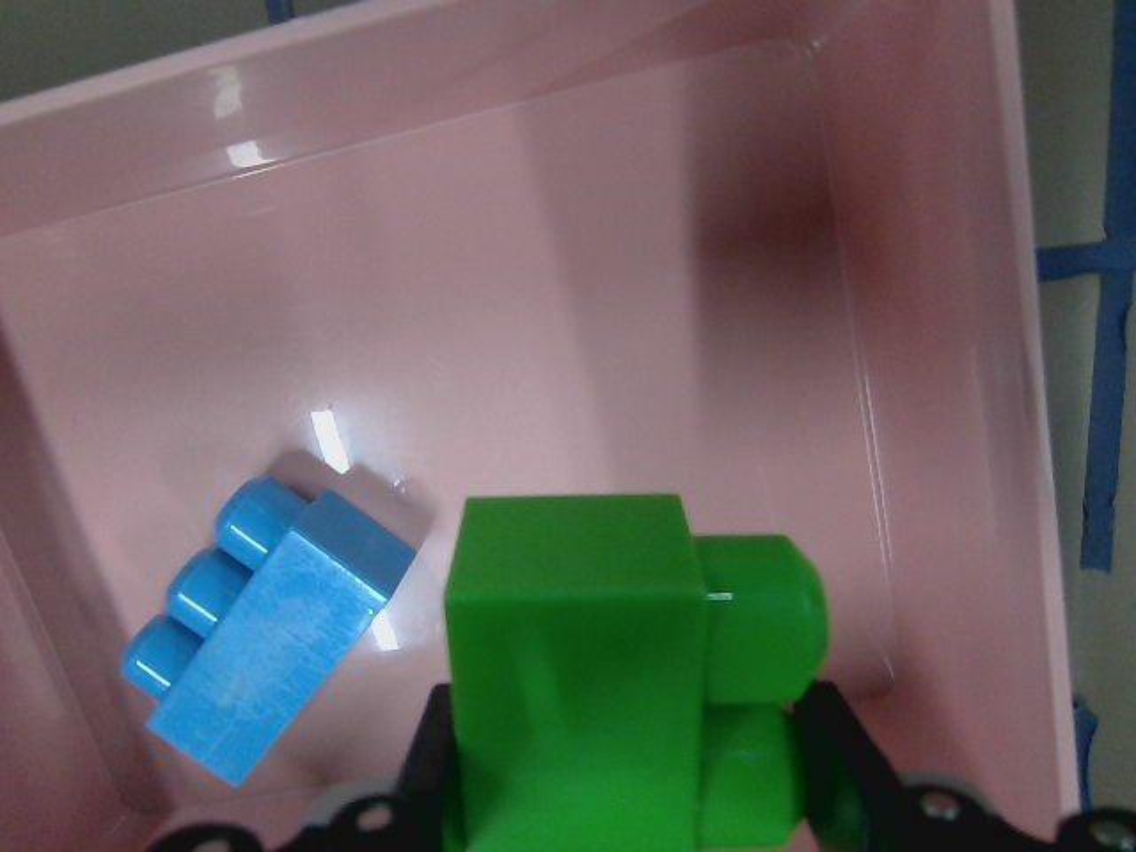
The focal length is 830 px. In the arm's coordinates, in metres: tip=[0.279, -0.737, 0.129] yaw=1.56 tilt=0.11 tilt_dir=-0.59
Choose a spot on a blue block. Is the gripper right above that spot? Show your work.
Blue block: at (267, 616)
Where the gripper would land: (632, 723)
Gap right in the image ~ -0.113 m
Gap up in the image ~ -0.020 m (as if seen from straight overhead; perspective puts the point's pixel above the landing spot)
Image right, in the arm's axes = (cos(yaw), sin(yaw)) = (cos(1.56), sin(1.56)) = (0.011, 1.000)
Image up, in the arm's axes = (-sin(yaw), cos(yaw)) = (-1.000, 0.011)
Move = gap right * image right + gap up * image up = -0.113 * (0.011, 1.000) + (-0.020) * (-1.000, 0.011) = (0.019, -0.113) m
Goal = tip + move = (0.279, -0.737) + (0.019, -0.113) = (0.298, -0.850) m
Length of the move = sqrt(0.019**2 + (-0.113)**2) = 0.115 m
Lined up (within 0.02 m)? 0.115 >= 0.02, so no
